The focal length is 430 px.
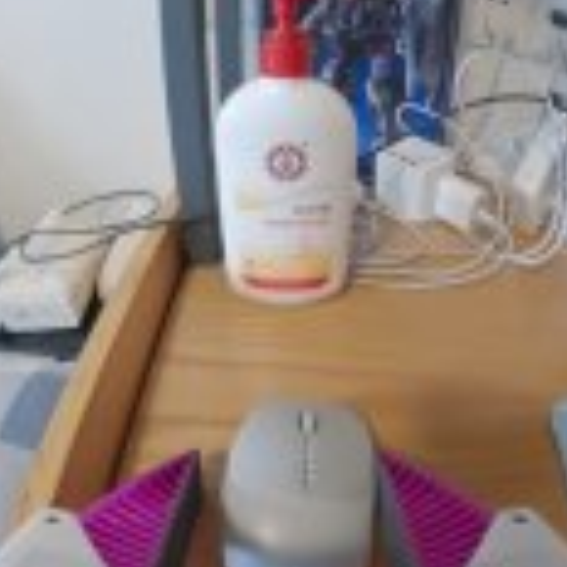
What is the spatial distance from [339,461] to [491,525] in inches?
2.28

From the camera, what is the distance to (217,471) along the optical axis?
19.9 cm

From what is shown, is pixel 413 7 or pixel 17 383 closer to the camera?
pixel 17 383

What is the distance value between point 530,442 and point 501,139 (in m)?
0.40

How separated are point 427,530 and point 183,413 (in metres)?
0.16

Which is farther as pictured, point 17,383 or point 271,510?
point 17,383

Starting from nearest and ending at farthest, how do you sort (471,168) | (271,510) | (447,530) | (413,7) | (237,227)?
(447,530) → (271,510) → (237,227) → (413,7) → (471,168)

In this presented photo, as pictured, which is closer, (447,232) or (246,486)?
(246,486)

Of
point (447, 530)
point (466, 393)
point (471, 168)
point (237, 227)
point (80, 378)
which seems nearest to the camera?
point (447, 530)

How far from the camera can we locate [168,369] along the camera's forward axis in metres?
0.25

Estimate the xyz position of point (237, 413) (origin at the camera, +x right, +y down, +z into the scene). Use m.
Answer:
(-0.026, 0.071, 0.228)

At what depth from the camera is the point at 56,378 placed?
0.954 feet

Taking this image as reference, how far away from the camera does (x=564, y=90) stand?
401mm

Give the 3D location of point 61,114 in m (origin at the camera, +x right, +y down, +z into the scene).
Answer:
(-0.296, -0.227, 0.483)

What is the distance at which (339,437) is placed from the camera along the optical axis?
0.15m

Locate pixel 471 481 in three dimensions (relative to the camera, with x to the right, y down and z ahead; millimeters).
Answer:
(97, 101, 187)

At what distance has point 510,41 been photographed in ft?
1.26

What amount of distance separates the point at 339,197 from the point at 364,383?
11.1 cm

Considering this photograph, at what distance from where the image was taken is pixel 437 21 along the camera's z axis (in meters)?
0.33

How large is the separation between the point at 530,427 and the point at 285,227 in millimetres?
190

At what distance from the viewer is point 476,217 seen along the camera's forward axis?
352 millimetres

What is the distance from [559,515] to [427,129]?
0.36 metres

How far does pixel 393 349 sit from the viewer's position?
26.3 cm
